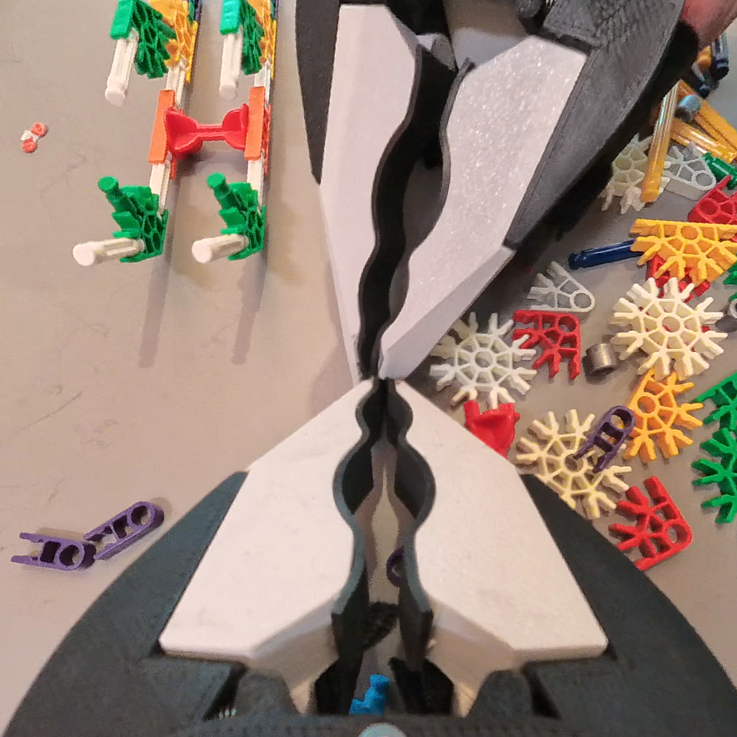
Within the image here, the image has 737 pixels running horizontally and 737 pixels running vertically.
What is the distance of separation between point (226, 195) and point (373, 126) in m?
0.058

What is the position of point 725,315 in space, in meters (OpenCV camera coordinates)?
(0.130, -0.018, 0.166)

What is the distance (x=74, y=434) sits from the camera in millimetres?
170

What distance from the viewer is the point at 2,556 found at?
0.153m

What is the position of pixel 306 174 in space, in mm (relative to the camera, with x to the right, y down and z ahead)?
(-25, -79, 211)

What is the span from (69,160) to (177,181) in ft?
0.163

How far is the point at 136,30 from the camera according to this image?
192mm

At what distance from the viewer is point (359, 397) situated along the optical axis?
0.121m

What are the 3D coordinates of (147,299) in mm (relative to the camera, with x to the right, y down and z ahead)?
(-85, -24, 190)

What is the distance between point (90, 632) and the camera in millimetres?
62

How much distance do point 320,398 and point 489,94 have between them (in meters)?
0.102

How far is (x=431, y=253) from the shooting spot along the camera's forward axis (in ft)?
0.430

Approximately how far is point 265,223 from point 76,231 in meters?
0.077

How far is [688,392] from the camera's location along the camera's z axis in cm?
16.2

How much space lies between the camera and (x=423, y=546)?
75mm

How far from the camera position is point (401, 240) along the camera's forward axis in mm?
149

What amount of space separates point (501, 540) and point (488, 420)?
0.243ft
